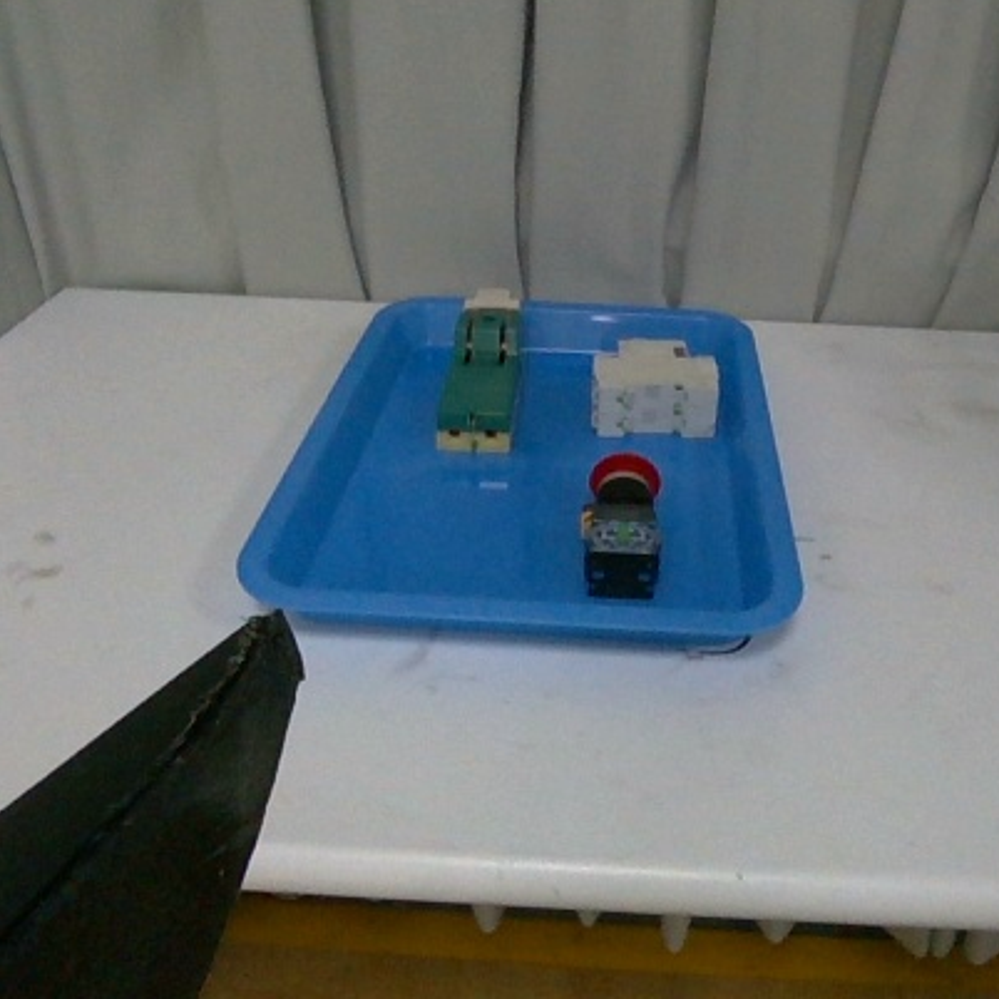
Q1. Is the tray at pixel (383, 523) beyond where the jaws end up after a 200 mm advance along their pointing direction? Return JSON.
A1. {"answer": true}

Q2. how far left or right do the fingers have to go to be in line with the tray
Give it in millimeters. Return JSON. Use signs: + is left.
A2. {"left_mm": 120}

